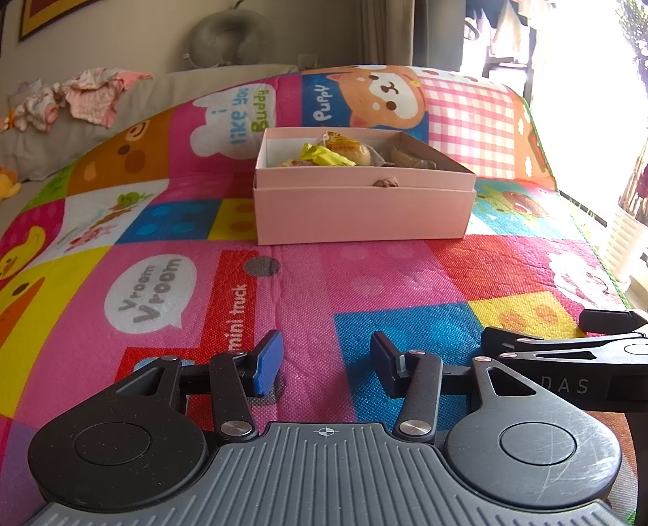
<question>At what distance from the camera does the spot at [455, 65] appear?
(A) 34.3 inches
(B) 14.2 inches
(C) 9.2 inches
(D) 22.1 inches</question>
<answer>A</answer>
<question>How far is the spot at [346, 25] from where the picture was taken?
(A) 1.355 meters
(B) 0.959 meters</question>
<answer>B</answer>
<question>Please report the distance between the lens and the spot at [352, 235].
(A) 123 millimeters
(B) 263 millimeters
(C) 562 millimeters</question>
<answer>B</answer>
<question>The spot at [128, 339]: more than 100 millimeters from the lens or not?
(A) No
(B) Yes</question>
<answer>B</answer>
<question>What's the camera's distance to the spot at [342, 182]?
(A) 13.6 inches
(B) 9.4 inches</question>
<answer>B</answer>
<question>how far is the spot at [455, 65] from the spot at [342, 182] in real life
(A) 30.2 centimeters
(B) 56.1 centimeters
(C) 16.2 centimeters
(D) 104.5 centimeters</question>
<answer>D</answer>
